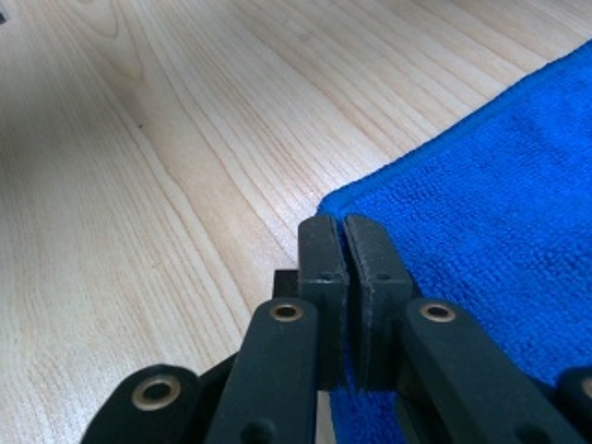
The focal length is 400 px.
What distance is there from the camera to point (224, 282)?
0.420 feet

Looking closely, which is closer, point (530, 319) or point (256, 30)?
point (530, 319)

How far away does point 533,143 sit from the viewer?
11.9cm

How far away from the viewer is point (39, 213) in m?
0.15

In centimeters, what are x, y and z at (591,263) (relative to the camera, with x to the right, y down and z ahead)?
(6.9, 1.0, 9.3)

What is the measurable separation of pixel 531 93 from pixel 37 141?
0.19m

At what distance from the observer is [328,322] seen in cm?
7.7

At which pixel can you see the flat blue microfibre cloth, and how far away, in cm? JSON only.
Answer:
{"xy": [550, 185], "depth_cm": 10.7}

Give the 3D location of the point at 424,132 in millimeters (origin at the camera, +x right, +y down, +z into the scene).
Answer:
(46, -32, 143)

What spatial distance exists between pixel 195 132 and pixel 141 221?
42 millimetres

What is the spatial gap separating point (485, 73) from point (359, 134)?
0.182 feet

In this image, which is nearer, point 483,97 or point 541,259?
point 541,259

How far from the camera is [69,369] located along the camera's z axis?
12.2 cm

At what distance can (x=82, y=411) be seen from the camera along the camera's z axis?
0.379 ft

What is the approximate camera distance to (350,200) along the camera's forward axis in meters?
0.12

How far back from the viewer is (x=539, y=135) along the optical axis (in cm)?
12.0

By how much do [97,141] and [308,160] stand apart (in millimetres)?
90

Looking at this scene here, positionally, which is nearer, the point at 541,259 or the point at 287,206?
the point at 541,259
